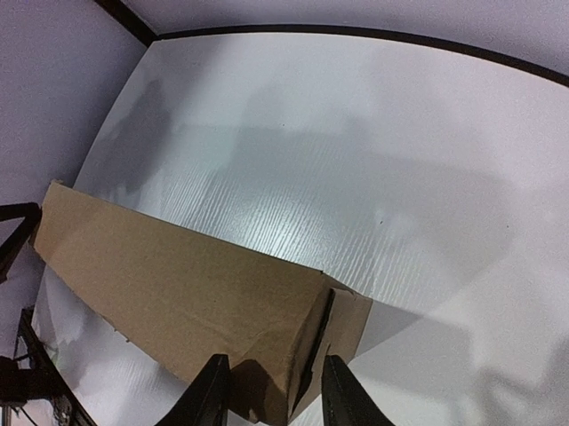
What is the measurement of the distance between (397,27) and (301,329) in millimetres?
412

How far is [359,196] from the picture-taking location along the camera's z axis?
292 mm

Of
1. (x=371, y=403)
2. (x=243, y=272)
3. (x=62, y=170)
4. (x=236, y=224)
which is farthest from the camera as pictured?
(x=62, y=170)

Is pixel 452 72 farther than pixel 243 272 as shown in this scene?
Yes

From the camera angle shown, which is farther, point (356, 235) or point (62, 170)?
point (62, 170)

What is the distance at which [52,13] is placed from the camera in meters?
0.400

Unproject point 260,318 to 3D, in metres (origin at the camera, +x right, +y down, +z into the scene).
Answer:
(-0.006, 0.037, 0.102)

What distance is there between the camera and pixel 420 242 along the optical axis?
0.840 feet

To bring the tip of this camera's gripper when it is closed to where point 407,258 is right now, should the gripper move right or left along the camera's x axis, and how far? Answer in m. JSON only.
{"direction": "right", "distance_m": 0.118}

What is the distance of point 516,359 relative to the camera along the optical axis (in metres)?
0.191

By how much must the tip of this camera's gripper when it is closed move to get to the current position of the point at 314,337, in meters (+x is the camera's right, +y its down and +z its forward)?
(0.013, -0.008, 0.008)

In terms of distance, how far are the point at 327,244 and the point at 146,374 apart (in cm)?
29.3

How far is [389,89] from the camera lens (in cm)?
30.9

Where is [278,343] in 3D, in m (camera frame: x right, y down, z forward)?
(0.001, 0.044, 0.095)

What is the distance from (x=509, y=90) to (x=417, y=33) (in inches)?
5.95

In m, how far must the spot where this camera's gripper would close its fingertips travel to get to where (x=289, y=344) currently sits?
0.010

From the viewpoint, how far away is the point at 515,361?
190 millimetres

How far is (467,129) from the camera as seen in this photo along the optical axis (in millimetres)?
262

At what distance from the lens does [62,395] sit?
0.392 meters

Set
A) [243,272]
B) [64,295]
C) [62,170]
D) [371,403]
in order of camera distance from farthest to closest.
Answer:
[62,170] → [64,295] → [243,272] → [371,403]

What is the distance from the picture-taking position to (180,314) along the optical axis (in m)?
0.116

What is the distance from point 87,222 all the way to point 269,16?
43.3cm

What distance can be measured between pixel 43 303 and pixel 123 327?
0.573 meters

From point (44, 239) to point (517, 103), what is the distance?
0.471 metres

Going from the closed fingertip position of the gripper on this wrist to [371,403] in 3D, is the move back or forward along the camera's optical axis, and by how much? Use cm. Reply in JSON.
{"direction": "back", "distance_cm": 3.0}

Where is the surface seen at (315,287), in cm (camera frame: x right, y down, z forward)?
(1.3, 2.5, 10.0)
